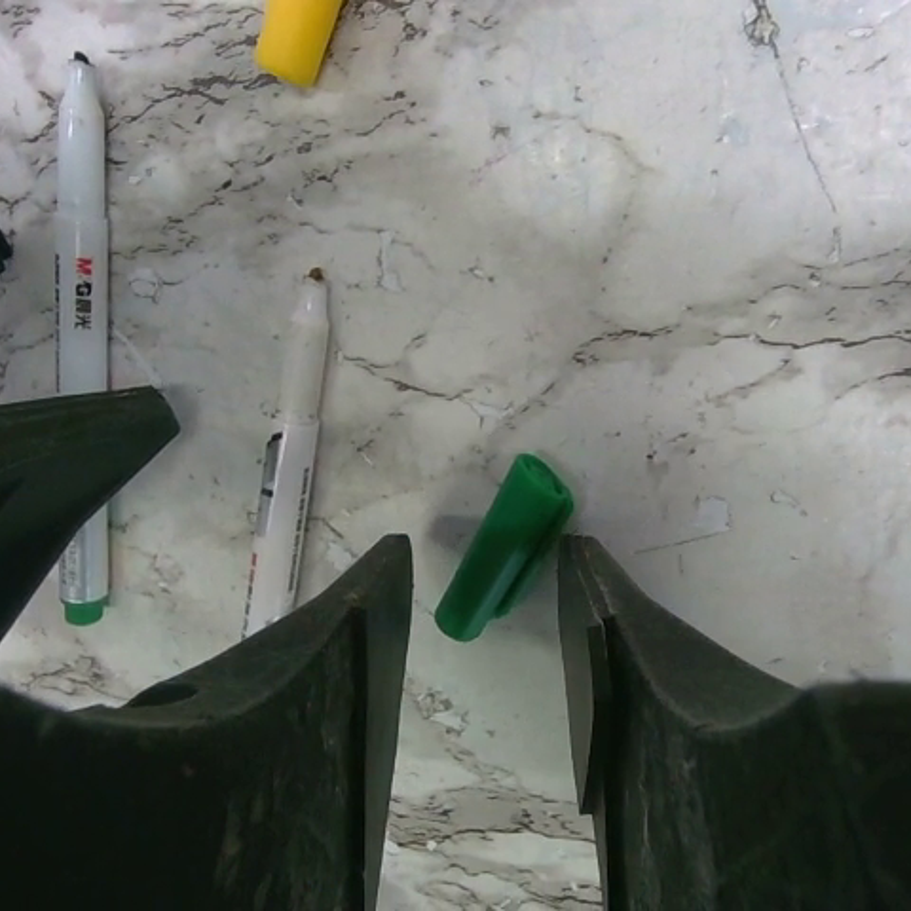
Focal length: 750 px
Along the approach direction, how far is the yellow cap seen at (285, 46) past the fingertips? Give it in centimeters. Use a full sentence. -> The approach depth from the fingertips to the yellow cap seen at (285, 46) is about 5.8 cm.
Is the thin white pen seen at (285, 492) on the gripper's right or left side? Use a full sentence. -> Measured against the claw, the thin white pen seen at (285, 492) lies left.
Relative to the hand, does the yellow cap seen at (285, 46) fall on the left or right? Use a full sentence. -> With respect to the fingers, the yellow cap seen at (285, 46) is located on the left.
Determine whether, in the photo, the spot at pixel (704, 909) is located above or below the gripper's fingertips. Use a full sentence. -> The spot at pixel (704, 909) appears below the gripper's fingertips in the photo.
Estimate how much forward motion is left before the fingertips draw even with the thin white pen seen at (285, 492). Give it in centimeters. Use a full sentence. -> The approach-axis offset between the TCP and the thin white pen seen at (285, 492) is 1.5 cm.
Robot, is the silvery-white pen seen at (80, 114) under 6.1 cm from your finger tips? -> no
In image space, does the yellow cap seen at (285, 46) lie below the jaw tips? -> No.
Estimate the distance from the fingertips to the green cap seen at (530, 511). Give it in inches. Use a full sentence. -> The gap from the gripper tips to the green cap seen at (530, 511) is around 0.5 in.
